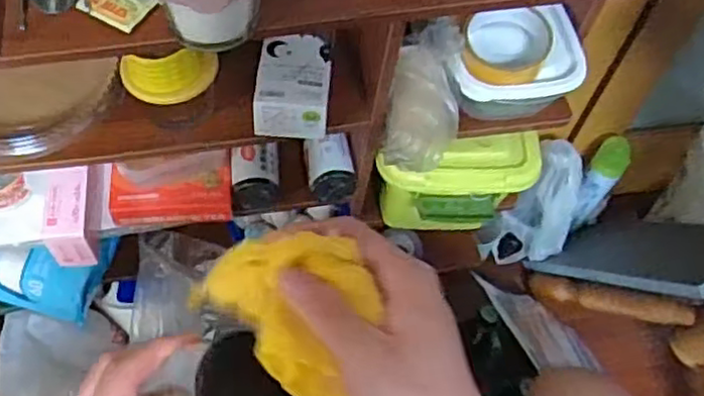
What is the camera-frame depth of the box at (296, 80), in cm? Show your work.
Edges: (296, 34), (296, 139)
Real size across the view ≈ 10.5 cm
Size in the image = 139 − 34 = 105 px
Focal length ≈ 680 px
Distance from the camera = focal length × real size ÷ size in the image = 680 × 10.5 ÷ 105 = 68.0 cm
